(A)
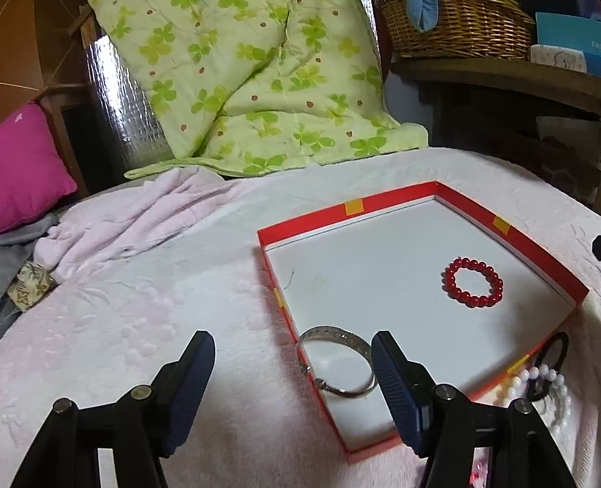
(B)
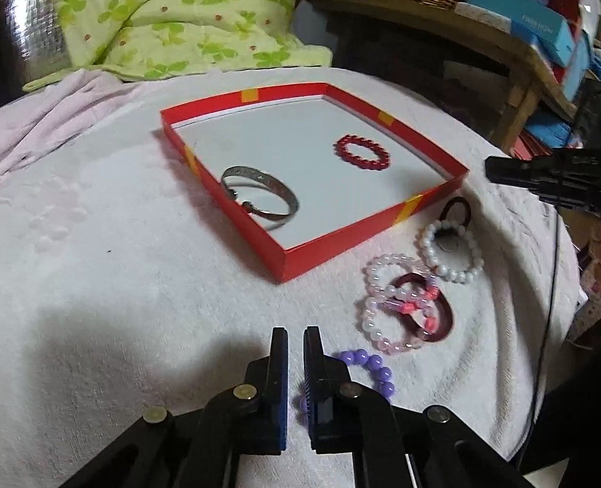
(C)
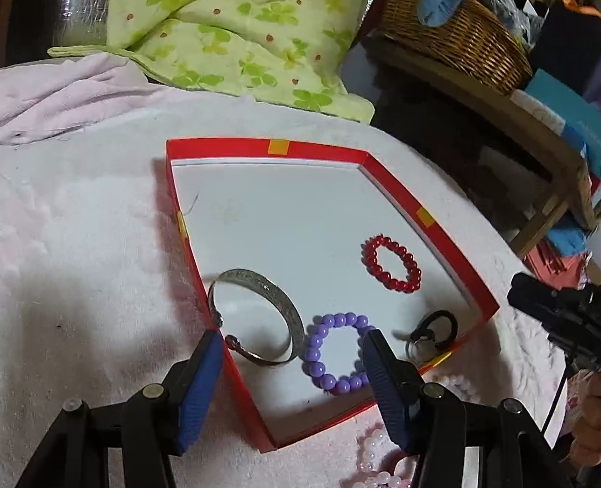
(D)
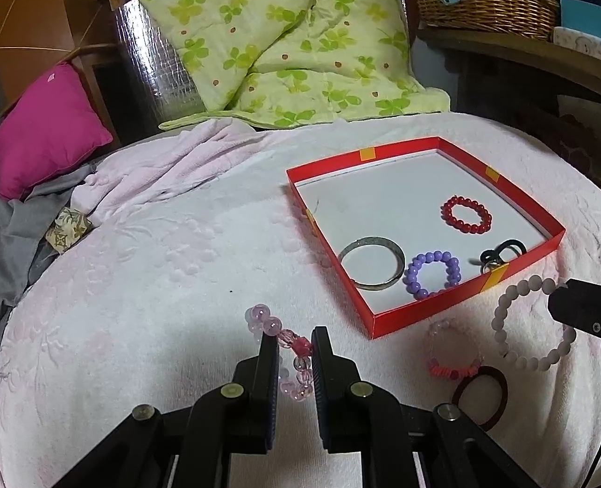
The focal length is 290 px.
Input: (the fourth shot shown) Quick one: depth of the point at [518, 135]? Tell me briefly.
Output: Roughly 50.4 centimetres.
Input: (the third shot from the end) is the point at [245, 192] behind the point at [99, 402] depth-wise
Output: Yes
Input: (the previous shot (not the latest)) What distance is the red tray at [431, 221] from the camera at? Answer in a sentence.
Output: The camera is 31.7 centimetres from the red tray at [431, 221].
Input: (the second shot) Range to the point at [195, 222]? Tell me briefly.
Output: Looks like 22.1 centimetres.
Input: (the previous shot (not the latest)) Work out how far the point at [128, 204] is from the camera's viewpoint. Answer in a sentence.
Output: It's about 21.2 centimetres away.
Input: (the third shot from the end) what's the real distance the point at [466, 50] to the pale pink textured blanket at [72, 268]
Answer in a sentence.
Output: The distance is about 109.8 centimetres.
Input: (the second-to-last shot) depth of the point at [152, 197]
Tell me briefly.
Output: Around 22.8 centimetres.
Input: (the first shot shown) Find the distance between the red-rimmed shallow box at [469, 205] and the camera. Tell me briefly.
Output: Depth: 32.7 centimetres.
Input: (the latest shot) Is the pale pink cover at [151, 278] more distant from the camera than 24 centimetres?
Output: Yes
